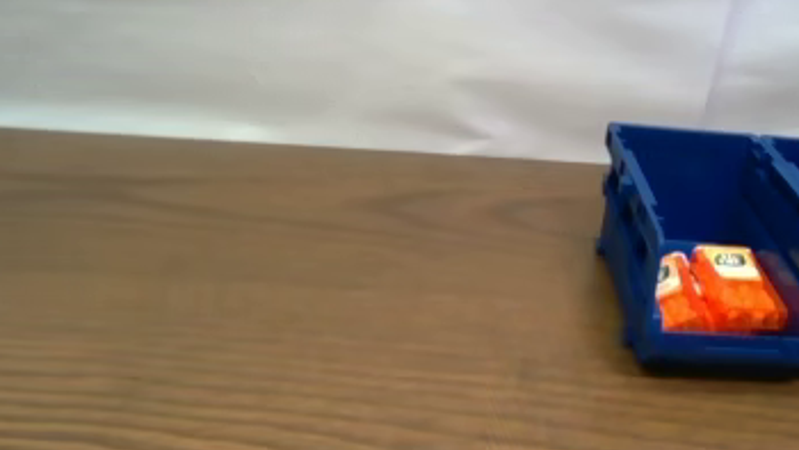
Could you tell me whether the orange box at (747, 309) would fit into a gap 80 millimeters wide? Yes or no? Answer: yes
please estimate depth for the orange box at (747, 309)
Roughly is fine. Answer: Maybe 0.39 meters.
